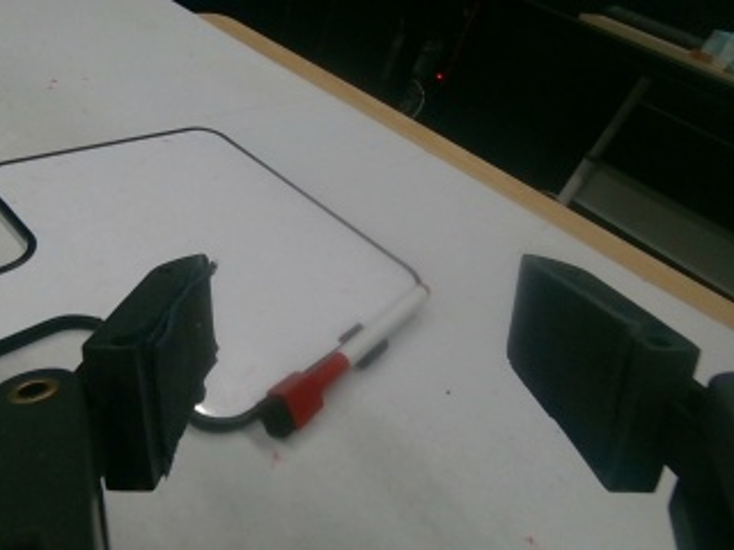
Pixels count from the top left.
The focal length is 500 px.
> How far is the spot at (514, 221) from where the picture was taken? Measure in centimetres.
39.6 centimetres
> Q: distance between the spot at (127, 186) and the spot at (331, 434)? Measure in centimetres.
18.2 centimetres
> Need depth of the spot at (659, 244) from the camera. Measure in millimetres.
1551 millimetres
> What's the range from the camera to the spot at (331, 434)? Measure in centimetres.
20.0 centimetres
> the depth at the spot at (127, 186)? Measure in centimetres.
27.2 centimetres
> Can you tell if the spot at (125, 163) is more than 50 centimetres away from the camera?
no
